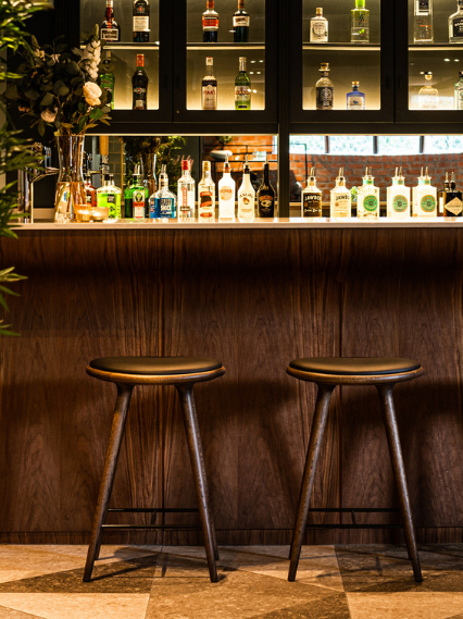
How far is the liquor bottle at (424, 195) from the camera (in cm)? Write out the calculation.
Edge pixels: (424, 167), (425, 217)
Physical size ≈ 24.6 cm
Size in pixels = √((425 − 424)² + (217 − 167)²) = 50 px
Focal length ≈ 830 px
Depth = focal length × physical size ÷ size in pixels = 830 × 24.6 ÷ 50 = 408.4 cm
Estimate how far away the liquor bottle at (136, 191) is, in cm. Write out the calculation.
Edge pixels: (139, 162), (139, 219)
Physical size ≈ 27.9 cm
Size in pixels = 219 − 162 = 57 px
Depth = focal length × physical size ÷ size in pixels = 830 × 27.9 ÷ 57 = 406.3 cm
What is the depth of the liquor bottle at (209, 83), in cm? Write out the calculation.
Edge pixels: (209, 56), (209, 110)
Physical size ≈ 26.5 cm
Size in pixels = 110 − 56 = 54 px
Depth = focal length × physical size ÷ size in pixels = 830 × 26.5 ÷ 54 = 407.3 cm
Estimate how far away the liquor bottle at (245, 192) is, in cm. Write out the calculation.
Edge pixels: (247, 162), (246, 222)
Physical size ≈ 28.0 cm
Size in pixels = √((247 − 246)² + (222 − 162)²) = 60 px
Depth = focal length × physical size ÷ size in pixels = 830 × 28.0 ÷ 60 = 387.3 cm
